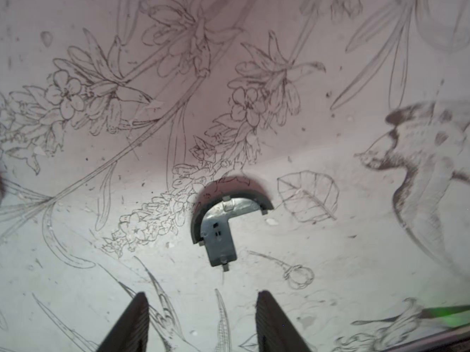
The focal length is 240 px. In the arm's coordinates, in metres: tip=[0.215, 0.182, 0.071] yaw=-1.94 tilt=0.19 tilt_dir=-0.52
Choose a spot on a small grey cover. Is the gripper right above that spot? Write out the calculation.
Small grey cover: at (227, 220)
Spot straight below the gripper: (202, 226)
Gap right in the picture ≈ 0.016 m
Gap up in the picture ≈ 0.003 m
Picture right, in the arm's axes = (cos(yaw), sin(yaw)) = (cos(-1.94), sin(-1.94)) = (-0.361, -0.933)
Picture up, in the arm's axes = (-sin(yaw), cos(yaw)) = (0.933, -0.361)
Move = gap right × picture right + gap up × picture up = 0.016 × (-0.361, -0.933) + 0.003 × (0.933, -0.361) = (-0.003, -0.016) m
Target = tip + move = (0.215, 0.182) + (-0.003, -0.016) = (0.212, 0.166) m
Length of the move = √((-0.003)² + (-0.016)²) = 0.016 m
Lined up (within 0.02 m)? 0.016 < 0.02, so yes
